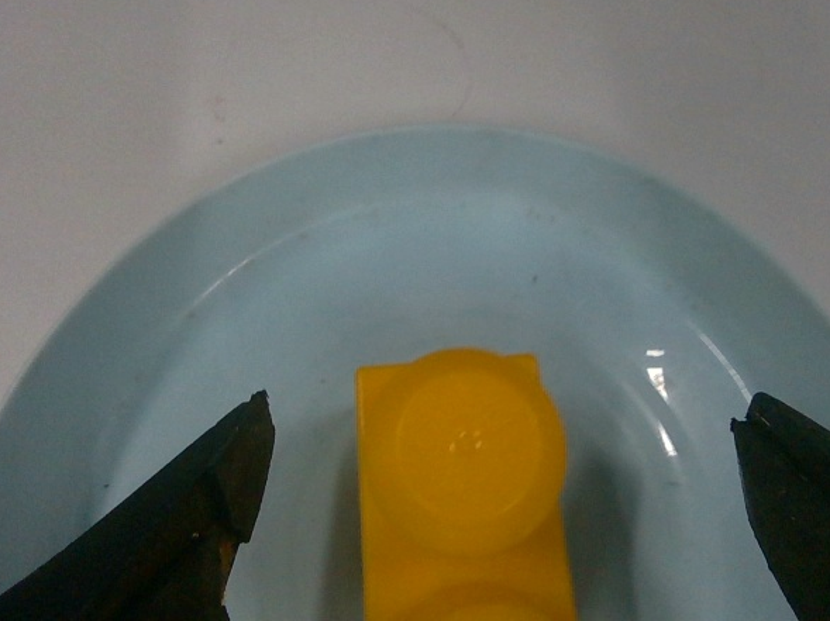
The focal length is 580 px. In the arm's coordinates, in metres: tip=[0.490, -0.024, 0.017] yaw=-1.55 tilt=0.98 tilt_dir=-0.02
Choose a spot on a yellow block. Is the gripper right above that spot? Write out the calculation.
Yellow block: at (462, 487)
Going straight down, the gripper lands at: (503, 427)
Gap right in the image ≈ -0.009 m
Gap up in the image ≈ -0.013 m
Image right, in the arm's axes = (cos(yaw), sin(yaw)) = (cos(-1.55), sin(-1.55)) = (0.021, -1.000)
Image up, in the arm's axes = (-sin(yaw), cos(yaw)) = (1.000, 0.021)
Move = gap right · image right + gap up · image up = -0.009 · (0.021, -1.000) + (-0.013) · (1.000, 0.021) = (-0.013, 0.009) m
Target = tip + move = (0.490, -0.024) + (-0.013, 0.009) = (0.477, -0.015) m
Distance to move = √((-0.013)² + 0.009²) = 0.016 m
Lined up (within 0.02 m)? 0.016 < 0.02, so yes
